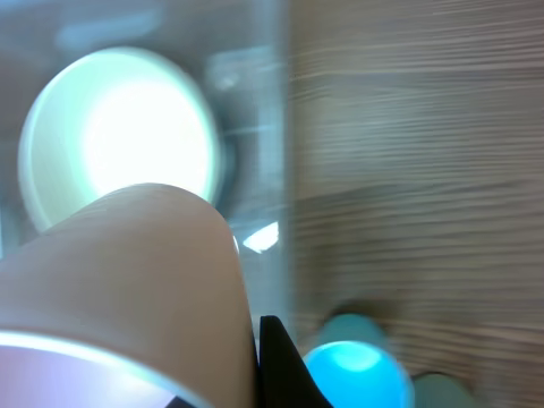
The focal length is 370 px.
Guess how far the surface at (36, 121) is from the lens. Tell me briefly.
286 mm or so.
What's the camera's distance to the surface at (467, 48)? Tell me briefly.
About 308 mm.
How much greater is the camera distance to the surface at (433, 23) than to the surface at (33, 380)? Tell me briefly.
219 mm.
Give me the depth of the surface at (385, 325). Tell me briefly.
338 mm or so.
